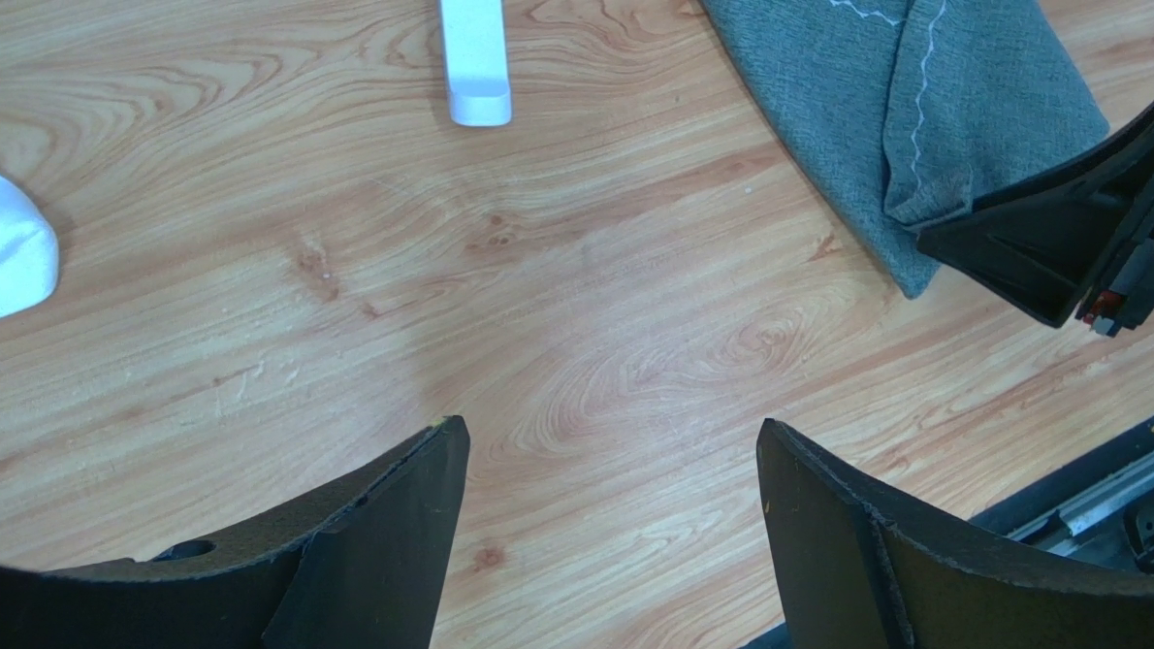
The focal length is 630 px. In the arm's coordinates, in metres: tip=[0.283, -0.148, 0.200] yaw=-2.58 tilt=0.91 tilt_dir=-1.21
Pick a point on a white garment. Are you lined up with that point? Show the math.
White garment: pixel (21, 243)
Where the gripper would land if lowered straight down: (524, 394)
Gap right in the image ~ -0.212 m
Gap up in the image ~ 0.065 m
Image right, in the arm's axes = (cos(yaw), sin(yaw)) = (cos(-2.58), sin(-2.58)) = (-0.846, -0.533)
Image up, in the arm's axes = (-sin(yaw), cos(yaw)) = (0.533, -0.846)
Move = gap right * image right + gap up * image up = -0.212 * (-0.846, -0.533) + 0.065 * (0.533, -0.846) = (0.214, 0.058) m
Target = tip + move = (0.283, -0.148) + (0.214, 0.058) = (0.497, -0.090) m
Length of the move = sqrt(0.214**2 + 0.058**2) = 0.222 m
Lined up (within 0.02 m)? 0.222 >= 0.02, so no
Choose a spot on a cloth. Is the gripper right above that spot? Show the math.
Cloth: pixel (922, 95)
Where the gripper would land if lowered straight down: (524, 394)
Gap right in the image ~ 0.243 m
Gap up in the image ~ 0.184 m
Image right, in the arm's axes = (cos(yaw), sin(yaw)) = (cos(-2.58), sin(-2.58)) = (-0.846, -0.533)
Image up, in the arm's axes = (-sin(yaw), cos(yaw)) = (0.533, -0.846)
Move = gap right * image right + gap up * image up = 0.243 * (-0.846, -0.533) + 0.184 * (0.533, -0.846) = (-0.108, -0.285) m
Target = tip + move = (0.283, -0.148) + (-0.108, -0.285) = (0.175, -0.433) m
Length of the move = sqrt((-0.108)**2 + (-0.285)**2) = 0.305 m
Lined up (within 0.02 m)? 0.305 >= 0.02, so no
